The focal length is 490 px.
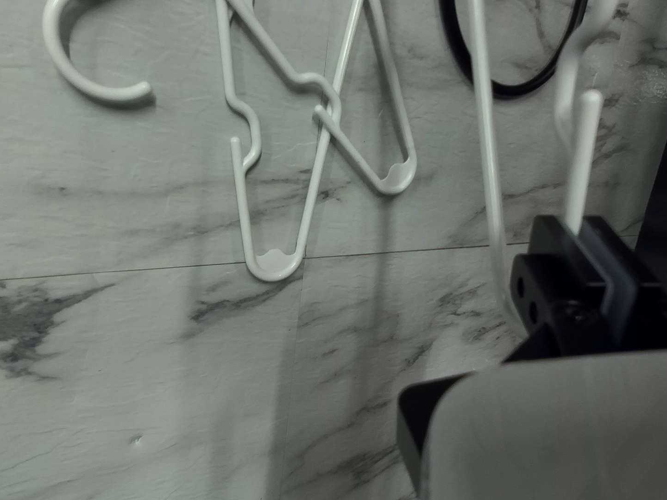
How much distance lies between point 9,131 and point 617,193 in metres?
0.546

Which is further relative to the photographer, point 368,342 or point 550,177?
point 550,177

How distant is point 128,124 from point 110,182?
28mm

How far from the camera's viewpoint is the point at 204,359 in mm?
293

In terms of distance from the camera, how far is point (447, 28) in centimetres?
31.9

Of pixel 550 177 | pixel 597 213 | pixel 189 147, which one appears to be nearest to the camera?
pixel 189 147

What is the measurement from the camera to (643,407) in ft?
0.217

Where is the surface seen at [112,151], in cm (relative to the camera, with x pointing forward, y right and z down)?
(23.3, -10.1, -4.5)

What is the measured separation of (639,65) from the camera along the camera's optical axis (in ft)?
1.550

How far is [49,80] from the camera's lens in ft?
0.696

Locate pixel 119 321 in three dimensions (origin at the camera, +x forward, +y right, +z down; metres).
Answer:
(0.258, -0.109, 0.037)

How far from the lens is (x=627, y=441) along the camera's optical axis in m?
0.062

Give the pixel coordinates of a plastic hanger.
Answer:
(580, 176)

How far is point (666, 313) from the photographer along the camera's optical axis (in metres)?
0.105

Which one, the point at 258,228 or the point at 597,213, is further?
the point at 597,213

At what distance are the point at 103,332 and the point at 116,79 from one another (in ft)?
0.400

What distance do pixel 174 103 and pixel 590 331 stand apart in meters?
0.210

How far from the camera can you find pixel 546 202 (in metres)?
0.450
